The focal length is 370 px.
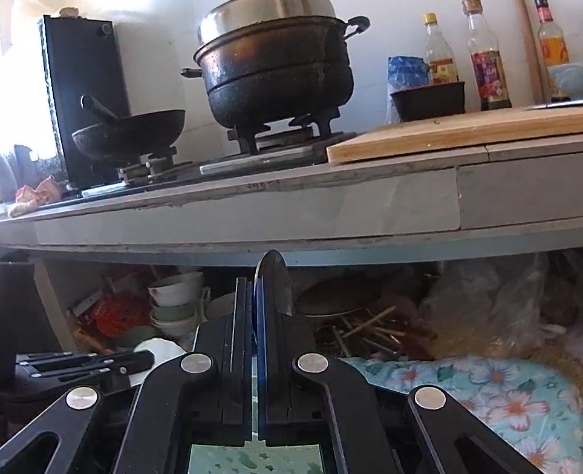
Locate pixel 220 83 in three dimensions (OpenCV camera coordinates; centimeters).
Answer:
(-11.2, -24.6, 55.4)

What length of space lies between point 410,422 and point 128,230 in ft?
1.653

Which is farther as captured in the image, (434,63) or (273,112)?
(434,63)

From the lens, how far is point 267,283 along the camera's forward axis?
115 mm

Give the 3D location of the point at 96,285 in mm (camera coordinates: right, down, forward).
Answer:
(-543, 148, 939)

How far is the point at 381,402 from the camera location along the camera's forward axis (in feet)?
0.253

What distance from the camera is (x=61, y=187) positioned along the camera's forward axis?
0.864 meters

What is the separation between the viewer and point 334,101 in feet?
1.884

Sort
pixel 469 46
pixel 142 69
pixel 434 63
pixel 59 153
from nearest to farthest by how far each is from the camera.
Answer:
pixel 469 46 → pixel 434 63 → pixel 59 153 → pixel 142 69

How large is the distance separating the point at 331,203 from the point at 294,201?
0.039 metres

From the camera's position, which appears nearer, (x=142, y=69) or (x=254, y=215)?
(x=254, y=215)

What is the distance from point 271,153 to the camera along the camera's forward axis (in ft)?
1.736

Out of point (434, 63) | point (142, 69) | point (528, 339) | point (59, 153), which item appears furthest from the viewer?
point (142, 69)

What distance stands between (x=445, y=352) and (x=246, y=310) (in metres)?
0.487

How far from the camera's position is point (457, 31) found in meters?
0.671

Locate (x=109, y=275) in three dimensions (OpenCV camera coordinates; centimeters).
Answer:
(-52.3, 12.0, 98.2)

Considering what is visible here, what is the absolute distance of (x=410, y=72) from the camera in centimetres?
70.7

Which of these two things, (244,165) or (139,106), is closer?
(244,165)

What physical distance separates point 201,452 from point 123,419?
266 mm

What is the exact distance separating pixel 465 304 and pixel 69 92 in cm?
116.6

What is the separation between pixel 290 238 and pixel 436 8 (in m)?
0.670

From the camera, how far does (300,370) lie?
0.259ft

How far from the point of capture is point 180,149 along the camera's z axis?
112.9cm
